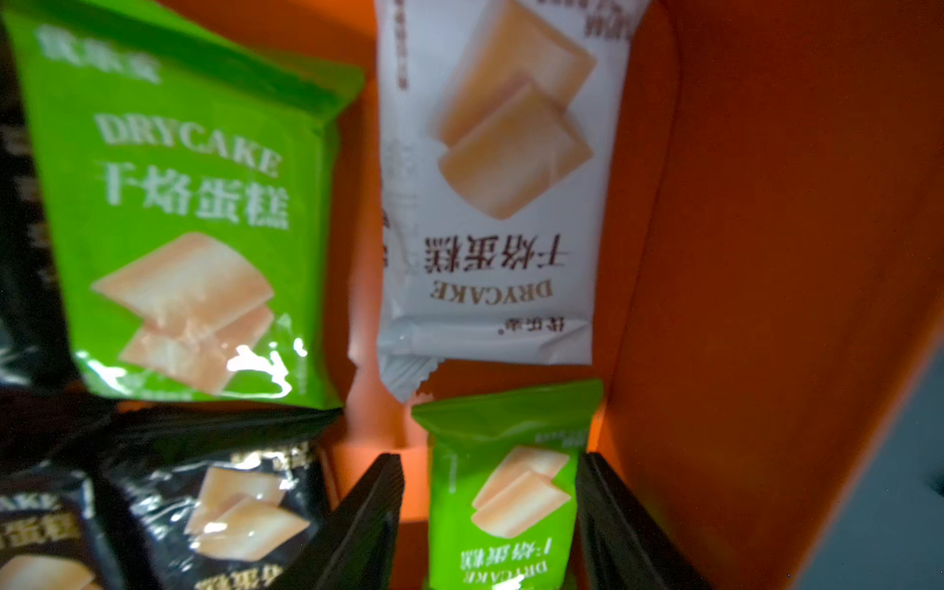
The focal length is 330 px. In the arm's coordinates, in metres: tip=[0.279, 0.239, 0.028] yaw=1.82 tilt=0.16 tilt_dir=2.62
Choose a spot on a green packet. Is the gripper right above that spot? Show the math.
Green packet: at (185, 132)
Spot straight below the gripper: (493, 479)
Offset right in the picture ~ -0.057 m
Offset up in the picture ~ 0.085 m
Picture right, in the arm's axes = (cos(yaw), sin(yaw)) = (cos(1.82), sin(1.82)) = (-0.247, 0.969)
Picture up, in the arm's axes = (-sin(yaw), cos(yaw)) = (-0.969, -0.247)
Move = offset right * picture right + offset up * picture up = -0.057 * (-0.247, 0.969) + 0.085 * (-0.969, -0.247) = (-0.068, -0.076) m
Goal = tip + move = (0.279, 0.239) + (-0.068, -0.076) = (0.211, 0.163) m
Length of the move = sqrt((-0.068)**2 + (-0.076)**2) = 0.102 m
Lined up (within 0.02 m)? 0.102 >= 0.02, so no
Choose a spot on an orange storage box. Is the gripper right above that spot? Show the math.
Orange storage box: at (772, 279)
Spot straight below the gripper: (493, 479)
Offset right in the picture ~ 0.044 m
Offset up in the picture ~ 0.062 m
Picture right, in the arm's axes = (cos(yaw), sin(yaw)) = (cos(1.82), sin(1.82)) = (-0.247, 0.969)
Picture up, in the arm's axes = (-sin(yaw), cos(yaw)) = (-0.969, -0.247)
Move = offset right * picture right + offset up * picture up = 0.044 * (-0.247, 0.969) + 0.062 * (-0.969, -0.247) = (-0.071, 0.027) m
Goal = tip + move = (0.279, 0.239) + (-0.071, 0.027) = (0.208, 0.266) m
Length of the move = sqrt((-0.071)**2 + 0.027**2) = 0.076 m
Lined up (within 0.02 m)? 0.076 >= 0.02, so no
